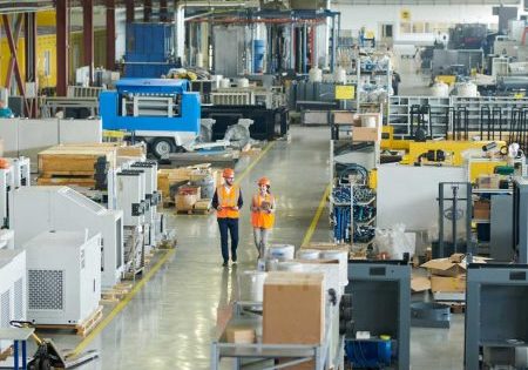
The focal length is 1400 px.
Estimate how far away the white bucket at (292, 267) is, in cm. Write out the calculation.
Edge pixels: (278, 265), (303, 268)
Real size: about 20.6 cm
Apparent size = sqrt((303 - 278)^2 + (268 - 265)^2) = 25 px
Distance = focal length * real size / apparent size = 1400 * 20.6 / 25 = 1153.6 cm
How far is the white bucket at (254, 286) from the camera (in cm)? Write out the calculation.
Edge pixels: (253, 269), (253, 301)
Real size: about 25.8 cm
Apparent size = 301 - 269 = 32 px
Distance = focal length * real size / apparent size = 1400 * 25.8 / 32 = 1128.8 cm
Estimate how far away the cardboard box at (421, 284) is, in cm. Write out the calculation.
Edge pixels: (410, 284), (430, 284)
Real size: about 27.1 cm
Apparent size = 430 - 410 = 20 px
Distance = focal length * real size / apparent size = 1400 * 27.1 / 20 = 1897.0 cm
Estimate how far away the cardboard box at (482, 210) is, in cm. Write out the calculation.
Edge pixels: (481, 200), (481, 220)
Real size: about 30.0 cm
Apparent size = 220 - 200 = 20 px
Distance = focal length * real size / apparent size = 1400 * 30.0 / 20 = 2100.0 cm
